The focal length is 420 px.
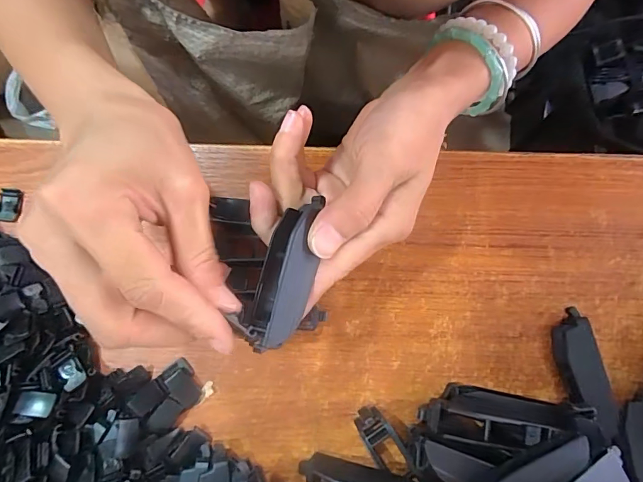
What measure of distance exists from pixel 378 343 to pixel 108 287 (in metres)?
0.159

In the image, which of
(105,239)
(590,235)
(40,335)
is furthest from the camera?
(590,235)

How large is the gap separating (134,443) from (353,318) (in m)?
0.141

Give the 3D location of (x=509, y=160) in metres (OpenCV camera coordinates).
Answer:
(0.126, -0.054, 0.280)

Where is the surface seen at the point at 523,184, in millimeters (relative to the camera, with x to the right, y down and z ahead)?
(133, -37, 275)

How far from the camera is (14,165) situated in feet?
0.874

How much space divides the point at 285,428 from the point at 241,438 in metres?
0.026

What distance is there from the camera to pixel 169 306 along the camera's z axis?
15.0 cm

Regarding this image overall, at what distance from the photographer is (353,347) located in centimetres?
25.3

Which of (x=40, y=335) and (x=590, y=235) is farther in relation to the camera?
(x=590, y=235)

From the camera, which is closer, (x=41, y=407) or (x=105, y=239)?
(x=105, y=239)

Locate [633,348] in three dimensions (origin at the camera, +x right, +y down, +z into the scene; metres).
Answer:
(0.193, 0.067, 0.259)

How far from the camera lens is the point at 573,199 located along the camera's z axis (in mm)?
273

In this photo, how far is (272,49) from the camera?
1.148ft

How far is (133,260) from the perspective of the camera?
0.470 ft

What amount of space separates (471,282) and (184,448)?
194 millimetres

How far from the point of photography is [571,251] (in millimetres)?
267

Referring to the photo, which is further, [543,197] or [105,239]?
[543,197]

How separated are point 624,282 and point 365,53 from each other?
0.323 meters

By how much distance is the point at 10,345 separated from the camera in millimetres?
229

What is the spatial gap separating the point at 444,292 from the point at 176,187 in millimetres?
174

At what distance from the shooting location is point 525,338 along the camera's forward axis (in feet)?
0.843

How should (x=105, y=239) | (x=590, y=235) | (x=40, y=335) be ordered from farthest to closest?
(x=590, y=235) > (x=40, y=335) > (x=105, y=239)
